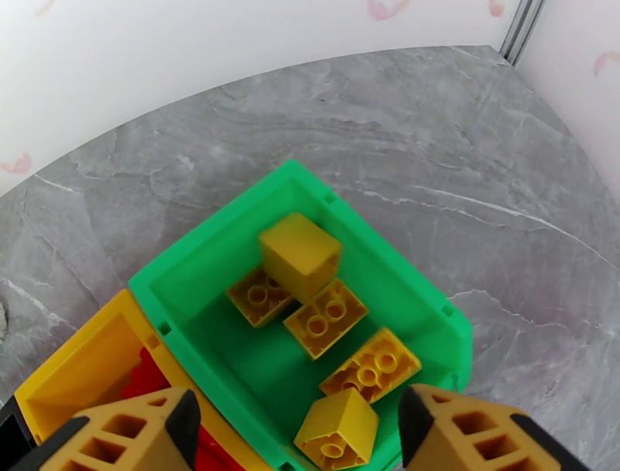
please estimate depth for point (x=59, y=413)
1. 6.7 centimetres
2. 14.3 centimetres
2
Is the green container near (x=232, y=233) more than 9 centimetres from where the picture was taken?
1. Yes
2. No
1
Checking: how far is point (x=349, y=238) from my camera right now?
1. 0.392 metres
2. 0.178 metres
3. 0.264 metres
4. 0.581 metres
2
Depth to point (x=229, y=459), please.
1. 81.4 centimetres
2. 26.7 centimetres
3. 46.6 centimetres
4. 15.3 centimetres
4
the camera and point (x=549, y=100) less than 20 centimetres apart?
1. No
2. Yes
1
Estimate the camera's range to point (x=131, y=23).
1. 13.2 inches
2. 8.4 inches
2
